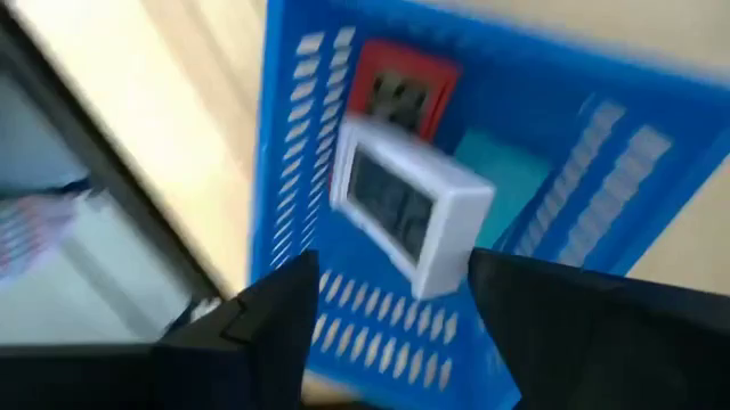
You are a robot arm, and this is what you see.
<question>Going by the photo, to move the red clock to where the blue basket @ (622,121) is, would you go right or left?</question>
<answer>Right.</answer>
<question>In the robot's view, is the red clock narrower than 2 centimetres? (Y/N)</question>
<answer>N.</answer>
